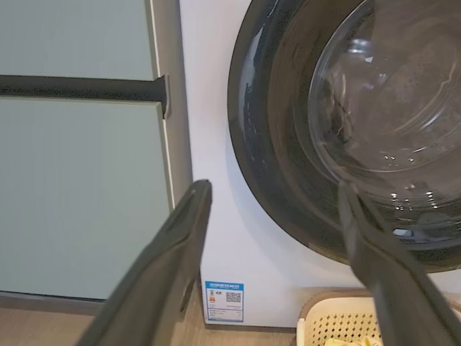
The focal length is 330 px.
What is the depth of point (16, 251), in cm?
53.7
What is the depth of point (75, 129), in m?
0.425
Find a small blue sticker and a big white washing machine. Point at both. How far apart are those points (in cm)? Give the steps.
Small blue sticker: pixel (226, 293), depth ≈ 56.8 cm
Big white washing machine: pixel (429, 52), depth ≈ 37.9 cm
Difference in the image plane ≈ 45.2 cm
Depth difference = 56.8 − 37.9 = 18.9 cm
Straight-line distance = √(difference in the image plane² + depth difference²) = √(45.2² + 18.9²) = 49.0 cm
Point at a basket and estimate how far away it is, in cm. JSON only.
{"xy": [338, 315], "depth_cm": 55.2}
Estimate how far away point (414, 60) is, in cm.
38.5
